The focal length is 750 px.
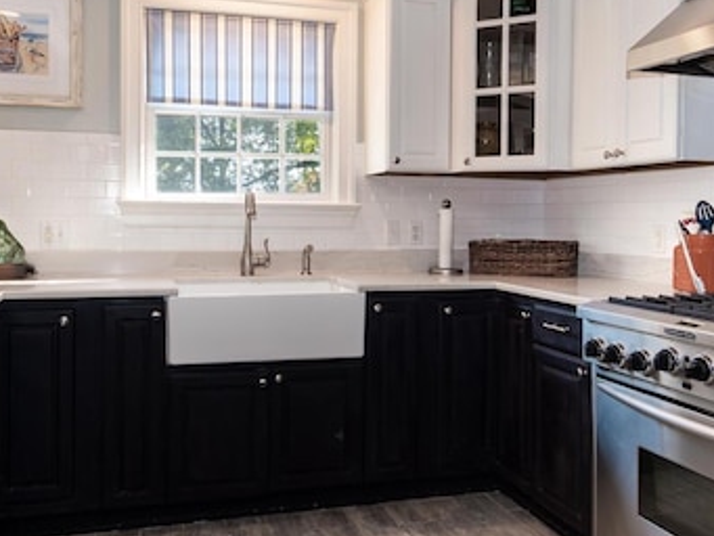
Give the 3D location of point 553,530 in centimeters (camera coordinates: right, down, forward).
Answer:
(75, 101, 296)

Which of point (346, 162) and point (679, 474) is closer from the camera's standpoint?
point (679, 474)

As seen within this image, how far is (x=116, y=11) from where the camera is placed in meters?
3.44

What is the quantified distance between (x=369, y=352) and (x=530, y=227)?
4.63 feet

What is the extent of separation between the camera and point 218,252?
11.9 ft

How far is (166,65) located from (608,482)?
103 inches

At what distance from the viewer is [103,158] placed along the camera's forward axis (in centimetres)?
346

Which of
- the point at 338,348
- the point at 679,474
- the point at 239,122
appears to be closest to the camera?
the point at 679,474

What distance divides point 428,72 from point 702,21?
1428 mm

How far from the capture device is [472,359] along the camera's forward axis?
325 cm

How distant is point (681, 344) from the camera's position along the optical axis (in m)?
2.15

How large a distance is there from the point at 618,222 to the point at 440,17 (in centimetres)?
128

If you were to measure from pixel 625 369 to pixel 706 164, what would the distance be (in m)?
1.04

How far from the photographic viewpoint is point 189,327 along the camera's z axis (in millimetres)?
2875

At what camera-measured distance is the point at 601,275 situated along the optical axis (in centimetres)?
359

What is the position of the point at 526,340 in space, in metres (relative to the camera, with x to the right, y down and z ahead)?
(0.68, 0.29, 3.05)

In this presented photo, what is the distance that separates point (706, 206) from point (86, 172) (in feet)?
8.73

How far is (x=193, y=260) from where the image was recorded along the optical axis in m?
3.59

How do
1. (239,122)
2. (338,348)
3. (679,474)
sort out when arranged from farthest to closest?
(239,122) > (338,348) > (679,474)

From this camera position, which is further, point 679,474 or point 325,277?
point 325,277

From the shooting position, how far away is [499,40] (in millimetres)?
3481

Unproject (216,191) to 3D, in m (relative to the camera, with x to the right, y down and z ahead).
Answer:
(-0.70, -0.38, 3.68)

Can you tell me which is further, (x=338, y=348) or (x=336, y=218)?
(x=336, y=218)
